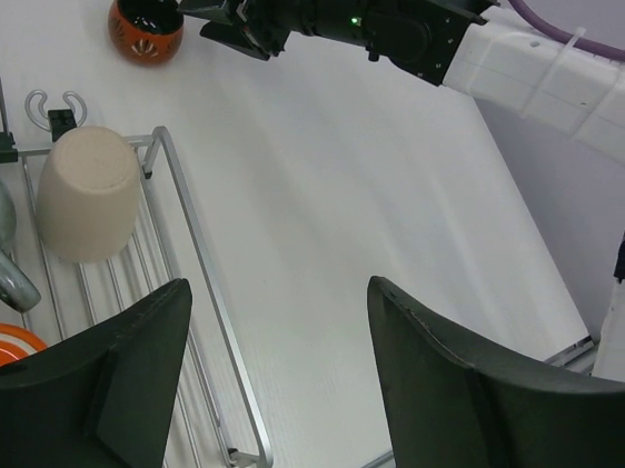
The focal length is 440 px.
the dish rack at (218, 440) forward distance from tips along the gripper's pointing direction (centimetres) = 2.8
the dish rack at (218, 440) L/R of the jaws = left
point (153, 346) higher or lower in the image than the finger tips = lower
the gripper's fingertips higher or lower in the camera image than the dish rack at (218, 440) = higher
